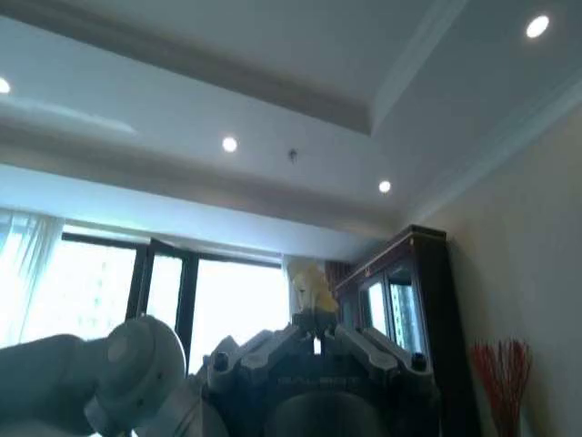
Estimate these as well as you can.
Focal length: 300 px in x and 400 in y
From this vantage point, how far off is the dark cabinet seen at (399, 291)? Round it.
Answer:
approximately 2.80 m
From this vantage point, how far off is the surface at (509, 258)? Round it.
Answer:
approximately 2.25 m
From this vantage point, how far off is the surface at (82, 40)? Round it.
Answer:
approximately 1.73 m
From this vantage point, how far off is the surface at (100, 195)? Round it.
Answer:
approximately 2.58 m
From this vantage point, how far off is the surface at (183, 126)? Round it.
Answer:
approximately 2.30 m
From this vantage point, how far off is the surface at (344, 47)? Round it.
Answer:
approximately 1.97 m
